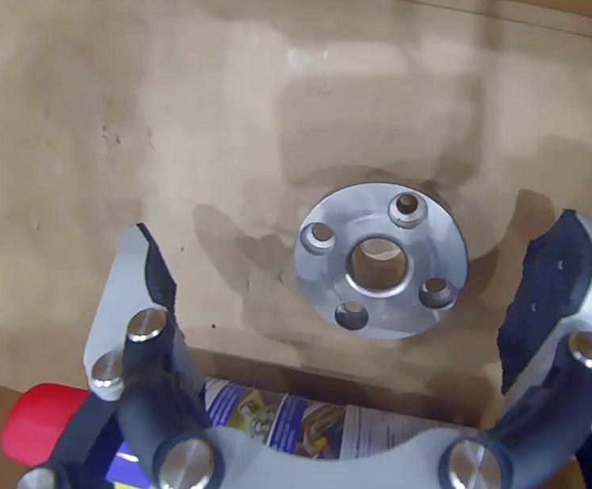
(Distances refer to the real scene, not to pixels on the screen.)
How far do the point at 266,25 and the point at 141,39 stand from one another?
4.5 centimetres

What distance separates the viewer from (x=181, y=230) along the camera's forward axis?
158mm

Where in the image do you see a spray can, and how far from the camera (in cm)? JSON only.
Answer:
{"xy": [298, 416], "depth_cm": 14.5}

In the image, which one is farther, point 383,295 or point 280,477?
point 383,295

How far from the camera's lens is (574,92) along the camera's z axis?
103 millimetres

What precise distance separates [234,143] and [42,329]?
0.458ft

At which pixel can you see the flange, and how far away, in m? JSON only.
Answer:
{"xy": [382, 274], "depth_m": 0.125}

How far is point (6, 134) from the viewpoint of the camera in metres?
0.160

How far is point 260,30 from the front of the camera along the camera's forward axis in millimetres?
120

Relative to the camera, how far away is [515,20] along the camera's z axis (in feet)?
0.326

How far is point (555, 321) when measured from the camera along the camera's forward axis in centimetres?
7.4

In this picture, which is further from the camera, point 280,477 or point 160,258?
point 160,258

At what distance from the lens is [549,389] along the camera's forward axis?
0.067 metres

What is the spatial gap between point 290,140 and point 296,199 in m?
0.021

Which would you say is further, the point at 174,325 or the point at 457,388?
the point at 457,388

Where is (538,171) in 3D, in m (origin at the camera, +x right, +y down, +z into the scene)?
(0.080, -0.024, 0.115)

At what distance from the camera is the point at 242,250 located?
15.5 centimetres

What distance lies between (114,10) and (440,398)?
0.634 feet

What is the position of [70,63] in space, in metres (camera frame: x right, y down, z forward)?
(-0.082, -0.065, 0.141)
